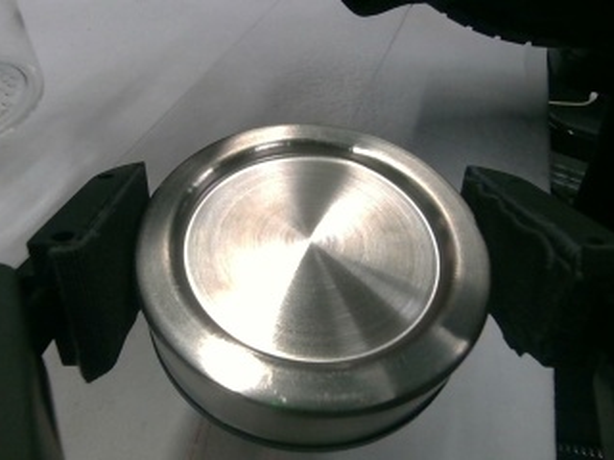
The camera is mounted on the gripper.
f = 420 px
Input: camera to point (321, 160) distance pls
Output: 9.4 cm, roughly.
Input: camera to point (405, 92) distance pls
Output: 26.1 cm, roughly.
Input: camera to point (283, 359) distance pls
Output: 7.0 cm, roughly.
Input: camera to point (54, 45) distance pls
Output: 24.4 cm, roughly.
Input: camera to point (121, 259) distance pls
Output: 8.1 cm, roughly.
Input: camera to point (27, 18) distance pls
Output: 25.7 cm, roughly.
